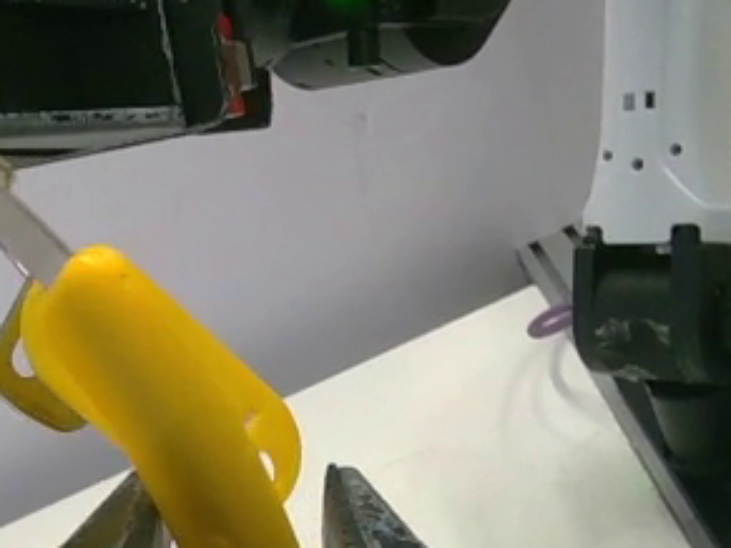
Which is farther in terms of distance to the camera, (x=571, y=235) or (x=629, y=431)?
(x=571, y=235)

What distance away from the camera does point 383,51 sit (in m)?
0.321

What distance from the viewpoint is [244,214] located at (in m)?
0.795

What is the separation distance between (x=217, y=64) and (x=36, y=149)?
0.132 feet

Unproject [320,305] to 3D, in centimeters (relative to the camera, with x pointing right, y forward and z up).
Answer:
(-3.9, 84.0, -2.7)

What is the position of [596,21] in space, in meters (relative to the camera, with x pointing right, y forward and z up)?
(0.165, 0.756, 0.181)

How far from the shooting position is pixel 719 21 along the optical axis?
0.475m

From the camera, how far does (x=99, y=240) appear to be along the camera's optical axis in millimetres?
791

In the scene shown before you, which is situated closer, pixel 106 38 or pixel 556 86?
pixel 106 38

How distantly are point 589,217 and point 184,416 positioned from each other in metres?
0.412

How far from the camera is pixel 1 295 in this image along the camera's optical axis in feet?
2.559

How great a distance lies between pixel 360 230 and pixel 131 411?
704mm

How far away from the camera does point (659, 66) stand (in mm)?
476

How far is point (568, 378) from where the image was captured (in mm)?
668

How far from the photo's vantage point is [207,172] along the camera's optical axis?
0.777 m

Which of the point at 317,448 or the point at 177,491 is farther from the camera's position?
the point at 317,448

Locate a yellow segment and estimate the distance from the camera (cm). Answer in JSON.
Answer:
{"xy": [189, 448], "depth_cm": 11.2}

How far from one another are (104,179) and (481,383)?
0.331 m
